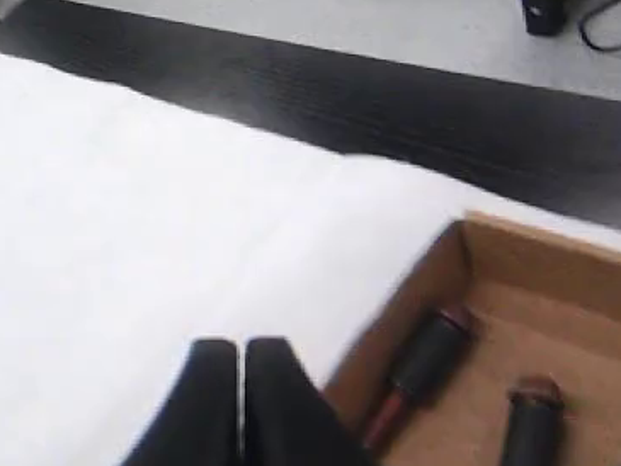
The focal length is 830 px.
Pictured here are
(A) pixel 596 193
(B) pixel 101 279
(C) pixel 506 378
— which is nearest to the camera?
(C) pixel 506 378

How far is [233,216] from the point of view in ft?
1.509

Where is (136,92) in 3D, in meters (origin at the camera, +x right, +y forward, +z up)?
(-0.120, 0.565, 0.097)

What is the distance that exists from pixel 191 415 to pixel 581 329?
0.949 feet

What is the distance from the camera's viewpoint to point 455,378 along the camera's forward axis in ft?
1.181

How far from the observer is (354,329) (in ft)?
1.281

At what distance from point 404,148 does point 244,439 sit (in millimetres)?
355

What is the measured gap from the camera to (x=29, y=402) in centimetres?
42.9

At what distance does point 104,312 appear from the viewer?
0.449 m

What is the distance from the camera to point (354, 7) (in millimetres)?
1780

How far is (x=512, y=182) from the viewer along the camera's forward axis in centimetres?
41.2

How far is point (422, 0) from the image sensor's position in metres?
1.715

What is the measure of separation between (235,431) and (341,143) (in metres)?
0.376

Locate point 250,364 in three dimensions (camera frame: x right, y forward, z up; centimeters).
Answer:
(-0.8, 10.8, -1.7)

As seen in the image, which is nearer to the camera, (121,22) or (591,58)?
(121,22)

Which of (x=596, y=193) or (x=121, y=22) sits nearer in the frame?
(x=596, y=193)

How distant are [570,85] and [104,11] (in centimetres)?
100.4

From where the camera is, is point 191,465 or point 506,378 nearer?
point 191,465

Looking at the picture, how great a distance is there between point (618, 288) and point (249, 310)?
170mm

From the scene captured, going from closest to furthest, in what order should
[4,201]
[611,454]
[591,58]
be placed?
[611,454] < [4,201] < [591,58]

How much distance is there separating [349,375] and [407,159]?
0.143 meters

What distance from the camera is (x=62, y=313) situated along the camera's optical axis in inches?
18.08

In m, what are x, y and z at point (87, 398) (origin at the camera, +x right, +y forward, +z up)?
(-0.112, 0.418, -0.083)
